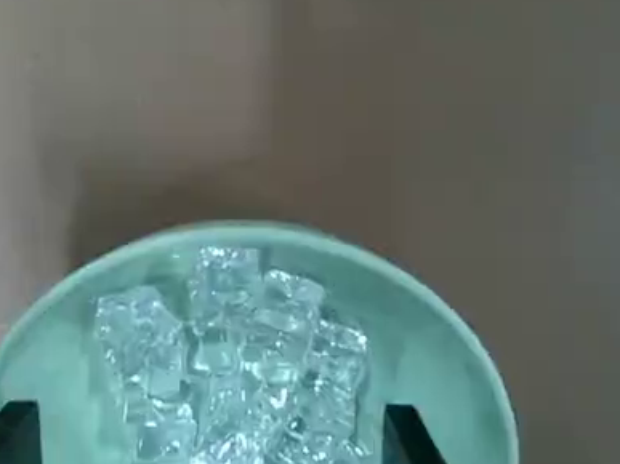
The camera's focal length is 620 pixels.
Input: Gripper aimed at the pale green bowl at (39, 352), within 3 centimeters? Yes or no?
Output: no
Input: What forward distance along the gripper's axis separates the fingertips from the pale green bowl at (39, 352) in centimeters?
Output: 0.9
